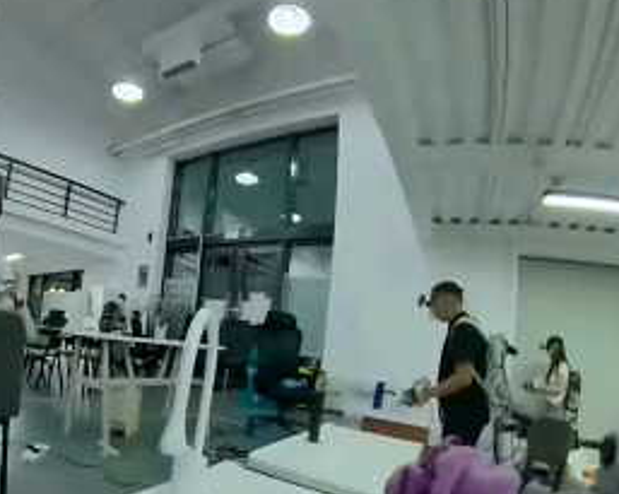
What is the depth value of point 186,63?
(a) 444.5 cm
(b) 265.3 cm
a
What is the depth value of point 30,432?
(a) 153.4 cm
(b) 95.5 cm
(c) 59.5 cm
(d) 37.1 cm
a
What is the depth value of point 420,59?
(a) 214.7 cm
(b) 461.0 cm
a
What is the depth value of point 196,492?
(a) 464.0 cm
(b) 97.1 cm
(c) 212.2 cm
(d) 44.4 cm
d
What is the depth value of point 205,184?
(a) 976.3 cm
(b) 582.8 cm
b
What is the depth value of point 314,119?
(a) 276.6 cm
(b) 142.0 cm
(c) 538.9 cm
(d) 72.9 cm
c
